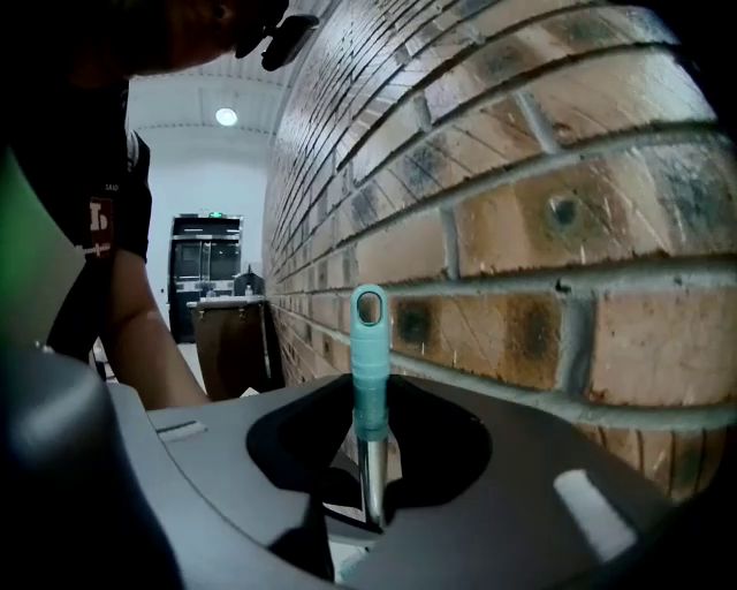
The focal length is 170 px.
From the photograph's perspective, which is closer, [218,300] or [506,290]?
[506,290]

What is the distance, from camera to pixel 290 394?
6.6cm

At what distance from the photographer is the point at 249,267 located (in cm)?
200.6

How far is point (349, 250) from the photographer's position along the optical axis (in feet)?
0.692

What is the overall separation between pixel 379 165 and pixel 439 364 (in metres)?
0.191

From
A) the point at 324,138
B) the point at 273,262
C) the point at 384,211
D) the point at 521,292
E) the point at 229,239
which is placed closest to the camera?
the point at 521,292

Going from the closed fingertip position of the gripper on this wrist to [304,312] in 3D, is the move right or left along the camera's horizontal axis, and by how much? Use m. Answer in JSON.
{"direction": "left", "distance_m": 0.154}

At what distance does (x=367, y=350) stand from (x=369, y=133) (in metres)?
0.237

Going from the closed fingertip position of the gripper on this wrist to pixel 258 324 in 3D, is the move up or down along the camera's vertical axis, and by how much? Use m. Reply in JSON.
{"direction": "down", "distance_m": 0.144}

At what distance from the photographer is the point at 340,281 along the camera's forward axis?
0.763 ft

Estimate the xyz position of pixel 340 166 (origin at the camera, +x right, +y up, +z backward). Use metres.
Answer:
(-0.047, 0.190, -0.228)

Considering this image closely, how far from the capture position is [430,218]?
0.380ft

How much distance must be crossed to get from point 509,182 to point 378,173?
0.127 meters

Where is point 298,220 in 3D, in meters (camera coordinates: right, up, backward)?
(-0.198, 0.194, -0.434)

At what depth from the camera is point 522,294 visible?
0.237 ft

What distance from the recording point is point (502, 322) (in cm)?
8.1

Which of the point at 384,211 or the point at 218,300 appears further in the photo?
the point at 218,300

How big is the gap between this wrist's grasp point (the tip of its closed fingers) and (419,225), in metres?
0.113

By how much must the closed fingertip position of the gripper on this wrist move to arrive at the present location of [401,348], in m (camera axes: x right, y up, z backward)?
(0.033, 0.004, -0.038)

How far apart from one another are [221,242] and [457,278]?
505.0cm

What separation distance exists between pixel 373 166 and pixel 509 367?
0.209 m

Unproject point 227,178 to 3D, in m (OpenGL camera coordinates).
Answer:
(-3.632, 2.875, -3.166)

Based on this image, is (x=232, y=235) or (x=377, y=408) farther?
(x=232, y=235)

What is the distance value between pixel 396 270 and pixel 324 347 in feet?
0.720

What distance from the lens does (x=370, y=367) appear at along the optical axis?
100 millimetres

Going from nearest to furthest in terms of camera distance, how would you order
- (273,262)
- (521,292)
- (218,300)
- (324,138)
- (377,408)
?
(521,292) < (377,408) < (324,138) < (218,300) < (273,262)

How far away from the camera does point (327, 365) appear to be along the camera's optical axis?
0.291 meters
